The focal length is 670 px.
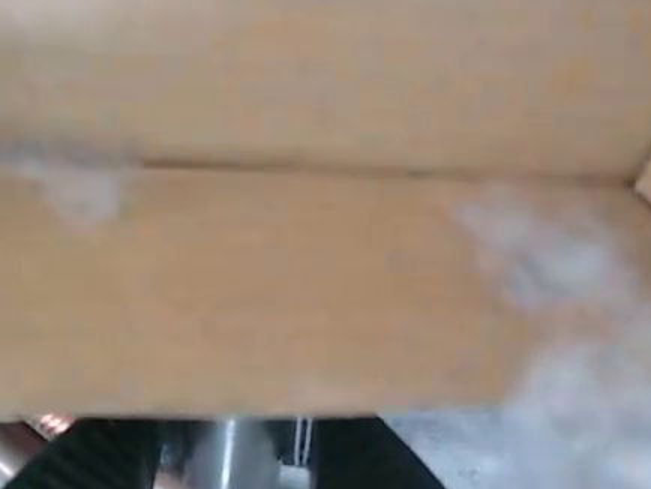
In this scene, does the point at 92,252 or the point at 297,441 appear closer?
the point at 92,252

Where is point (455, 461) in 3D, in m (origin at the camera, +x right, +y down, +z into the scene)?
(0.027, 0.045, 0.141)

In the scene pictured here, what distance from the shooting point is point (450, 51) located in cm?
8.9

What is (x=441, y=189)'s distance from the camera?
9.6cm

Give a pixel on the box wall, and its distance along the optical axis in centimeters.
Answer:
(236, 290), 7.2 centimeters

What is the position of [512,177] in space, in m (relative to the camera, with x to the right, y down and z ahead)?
(0.027, -0.010, 0.100)

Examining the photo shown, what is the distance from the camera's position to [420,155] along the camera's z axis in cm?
9.6

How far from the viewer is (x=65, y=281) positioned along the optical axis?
0.222 feet

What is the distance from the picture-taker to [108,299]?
0.220 ft

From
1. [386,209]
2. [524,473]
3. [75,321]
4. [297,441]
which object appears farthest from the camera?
[524,473]

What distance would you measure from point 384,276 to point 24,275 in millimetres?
39

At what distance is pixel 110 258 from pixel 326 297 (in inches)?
0.94

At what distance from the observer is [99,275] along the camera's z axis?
70mm

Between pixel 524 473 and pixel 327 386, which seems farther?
pixel 524 473

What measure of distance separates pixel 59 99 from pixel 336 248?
41mm

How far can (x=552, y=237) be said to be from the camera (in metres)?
0.090

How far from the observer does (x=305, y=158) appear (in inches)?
3.71

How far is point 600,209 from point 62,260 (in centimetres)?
7.2

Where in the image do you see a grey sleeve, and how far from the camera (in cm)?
(230,467), 10.9 cm
